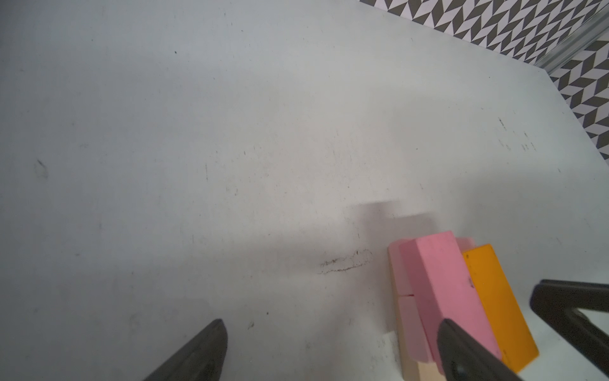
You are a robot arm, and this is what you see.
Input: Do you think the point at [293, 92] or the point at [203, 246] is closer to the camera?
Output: I'd say the point at [203, 246].
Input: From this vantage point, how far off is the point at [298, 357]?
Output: The depth is 10.7 cm.
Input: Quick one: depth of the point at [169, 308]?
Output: It's 9.5 cm away.
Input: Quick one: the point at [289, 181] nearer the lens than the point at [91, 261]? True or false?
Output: false
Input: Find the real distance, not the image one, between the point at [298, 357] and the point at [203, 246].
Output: ~7.1 cm
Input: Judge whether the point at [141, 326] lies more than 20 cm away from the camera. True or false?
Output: false
